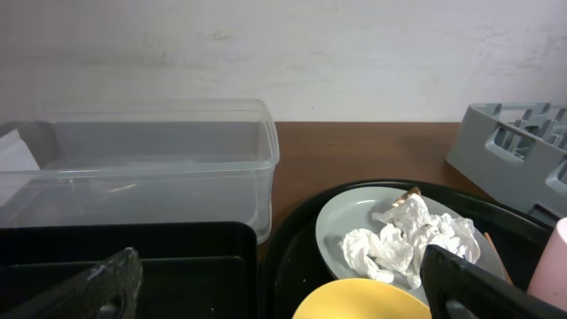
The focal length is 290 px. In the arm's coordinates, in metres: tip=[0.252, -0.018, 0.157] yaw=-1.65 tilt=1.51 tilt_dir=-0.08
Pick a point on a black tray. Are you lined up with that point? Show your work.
Black tray: pixel (178, 258)
Going straight down, the gripper lands: below the image
Error right in the image ≈ -0.102 m
Error up in the image ≈ 0.142 m
Image right, in the arm's axes = (cos(yaw), sin(yaw)) = (cos(-1.65), sin(-1.65)) = (-0.079, -0.997)
Image up, in the arm's axes = (-sin(yaw), cos(yaw)) = (0.997, -0.079)
Move = error right × image right + error up × image up = -0.102 × (-0.079, -0.997) + 0.142 × (0.997, -0.079) = (0.150, 0.090) m
Target = tip + move = (0.252, -0.018) + (0.150, 0.090) = (0.402, 0.072) m
Length of the move = √(0.150² + 0.090²) = 0.175 m
Lined up (within 0.02 m)? 0.175 ≥ 0.02, so no
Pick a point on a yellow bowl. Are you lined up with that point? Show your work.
Yellow bowl: pixel (363, 302)
Going straight down, the gripper lands: below the image
Error right in the image ≈ 0.072 m
Error up in the image ≈ 0.078 m
Image right, in the arm's axes = (cos(yaw), sin(yaw)) = (cos(-1.65), sin(-1.65)) = (-0.079, -0.997)
Image up, in the arm's axes = (-sin(yaw), cos(yaw)) = (0.997, -0.079)
Move = error right × image right + error up × image up = 0.072 × (-0.079, -0.997) + 0.078 × (0.997, -0.079) = (0.072, -0.078) m
Target = tip + move = (0.252, -0.018) + (0.072, -0.078) = (0.324, -0.096) m
Length of the move = √(0.072² + (-0.078)²) = 0.106 m
Lined up (within 0.02 m)? 0.106 ≥ 0.02, so no
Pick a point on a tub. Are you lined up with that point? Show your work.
Tub: pixel (160, 168)
Going straight down, the gripper lands: below the image
Error right in the image ≈ -0.108 m
Error up in the image ≈ 0.155 m
Image right, in the arm's axes = (cos(yaw), sin(yaw)) = (cos(-1.65), sin(-1.65)) = (-0.079, -0.997)
Image up, in the arm's axes = (-sin(yaw), cos(yaw)) = (0.997, -0.079)
Move = error right × image right + error up × image up = -0.108 × (-0.079, -0.997) + 0.155 × (0.997, -0.079) = (0.163, 0.095) m
Target = tip + move = (0.252, -0.018) + (0.163, 0.095) = (0.415, 0.077) m
Length of the move = √(0.163² + 0.095²) = 0.189 m
Lined up (within 0.02 m)? 0.189 ≥ 0.02, so no
